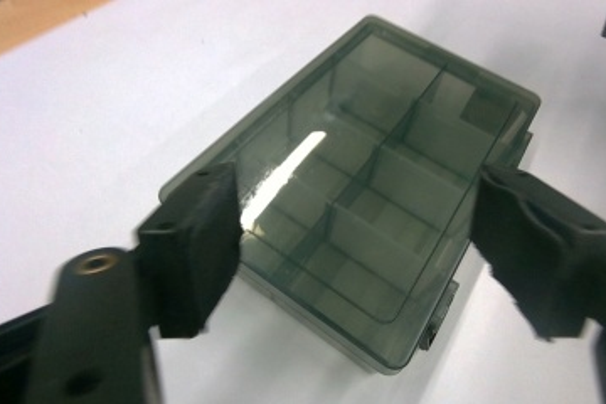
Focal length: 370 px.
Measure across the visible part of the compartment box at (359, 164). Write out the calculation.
Actual size ≈ 13.4 cm
Opposite edges: (267, 97), (467, 243)
Size in the image = √((467 - 267)² + (243 - 97)²) = 248 px
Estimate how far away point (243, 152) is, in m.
0.20
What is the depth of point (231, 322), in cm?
18.4
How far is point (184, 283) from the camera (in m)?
0.08
